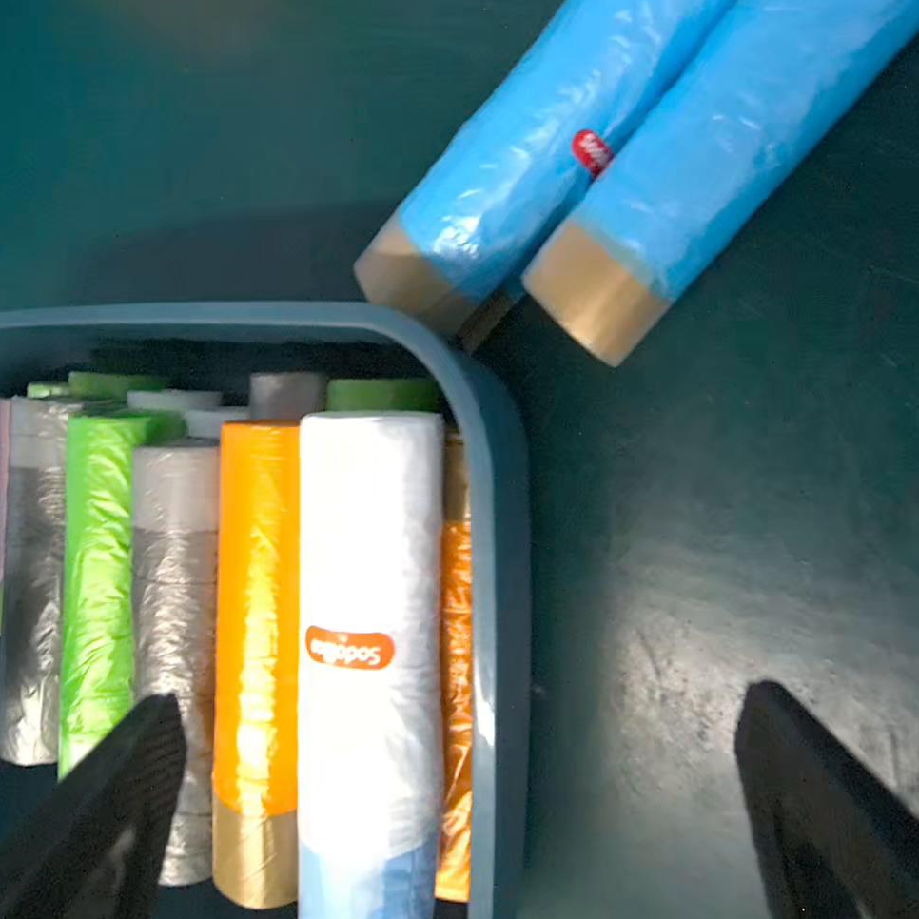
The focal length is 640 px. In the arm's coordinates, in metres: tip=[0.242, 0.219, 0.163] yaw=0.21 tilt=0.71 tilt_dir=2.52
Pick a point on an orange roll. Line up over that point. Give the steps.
Orange roll: at (455, 540)
Spot straight below the gripper: (662, 551)
Gap right in the image: about -0.050 m
Gap up in the image: about 0.009 m
Image right, in the arm's axes = (cos(yaw), sin(yaw)) = (cos(0.21), sin(0.21)) = (0.978, 0.208)
Image up, in the arm's axes = (-sin(yaw), cos(yaw)) = (-0.208, 0.978)
Move = gap right * image right + gap up * image up = -0.050 * (0.978, 0.208) + 0.009 * (-0.208, 0.978) = (-0.051, -0.002) m
Target = tip + move = (0.242, 0.219) + (-0.051, -0.002) = (0.191, 0.217) m
Length of the move = sqrt((-0.051)^2 + (-0.002)^2) = 0.051 m
Lined up before moving (within 0.02 m)? 0.051 >= 0.02, so no
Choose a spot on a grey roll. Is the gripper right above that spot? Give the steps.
Grey roll: at (283, 394)
Spot straight below the gripper: (662, 551)
Gap right in the image: about -0.139 m
Gap up in the image: about 0.052 m
Image right, in the arm's axes = (cos(yaw), sin(yaw)) = (cos(0.21), sin(0.21)) = (0.978, 0.208)
Image up, in the arm's axes = (-sin(yaw), cos(yaw)) = (-0.208, 0.978)
Move = gap right * image right + gap up * image up = -0.139 * (0.978, 0.208) + 0.052 * (-0.208, 0.978) = (-0.147, 0.022) m
Target = tip + move = (0.242, 0.219) + (-0.147, 0.022) = (0.095, 0.241) m
Length of the move = sqrt((-0.147)^2 + 0.022^2) = 0.149 m
Lined up (within 0.02 m)? 0.149 >= 0.02, so no
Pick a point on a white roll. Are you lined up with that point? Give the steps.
White roll: at (176, 398)
Spot straight below the gripper: (662, 551)
Gap right in the image: about -0.210 m
Gap up in the image: about 0.050 m
Image right, in the arm's axes = (cos(yaw), sin(yaw)) = (cos(0.21), sin(0.21)) = (0.978, 0.208)
Image up, in the arm's axes = (-sin(yaw), cos(yaw)) = (-0.208, 0.978)
Move = gap right * image right + gap up * image up = -0.210 * (0.978, 0.208) + 0.050 * (-0.208, 0.978) = (-0.216, 0.005) m
Target = tip + move = (0.242, 0.219) + (-0.216, 0.005) = (0.026, 0.224) m
Length of the move = sqrt((-0.216)^2 + 0.005^2) = 0.216 m
Lined up (within 0.02 m)? 0.216 >= 0.02, so no
